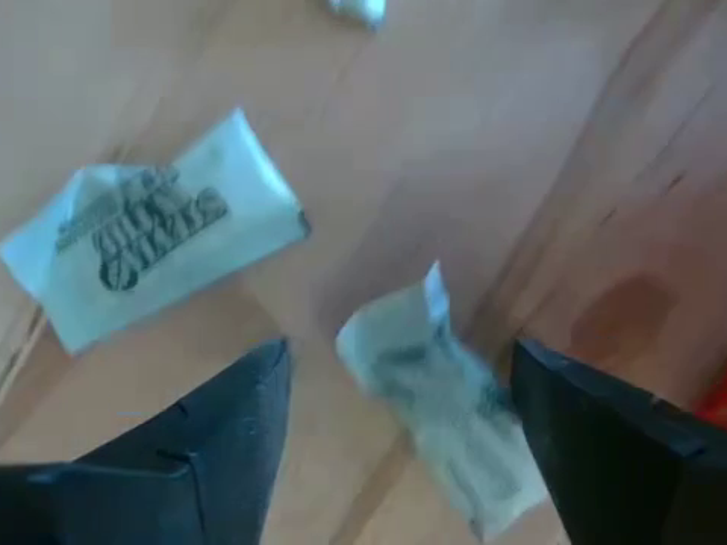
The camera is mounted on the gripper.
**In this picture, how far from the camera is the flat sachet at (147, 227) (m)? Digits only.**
0.100

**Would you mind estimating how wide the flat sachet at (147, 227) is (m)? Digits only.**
0.032

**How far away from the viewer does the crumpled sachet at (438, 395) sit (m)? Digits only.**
0.106

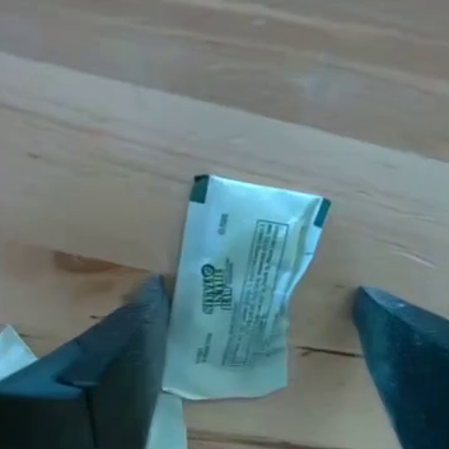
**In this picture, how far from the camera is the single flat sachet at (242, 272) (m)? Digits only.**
0.100

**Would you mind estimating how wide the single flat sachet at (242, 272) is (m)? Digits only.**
0.029

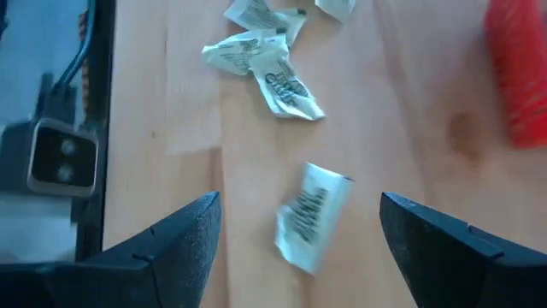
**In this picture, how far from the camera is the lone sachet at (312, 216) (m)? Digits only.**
0.165

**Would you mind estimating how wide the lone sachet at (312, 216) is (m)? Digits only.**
0.035

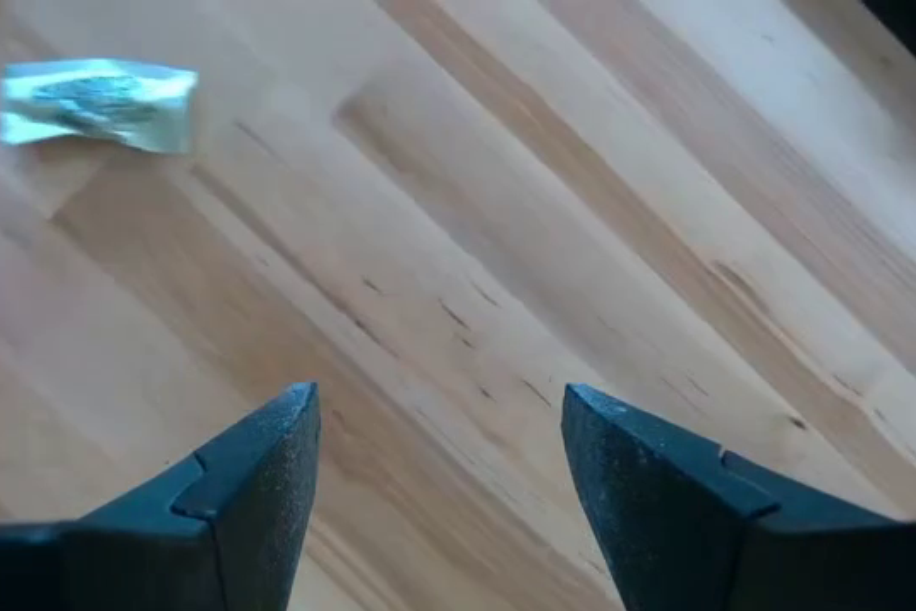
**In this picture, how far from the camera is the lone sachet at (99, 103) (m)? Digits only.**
0.183

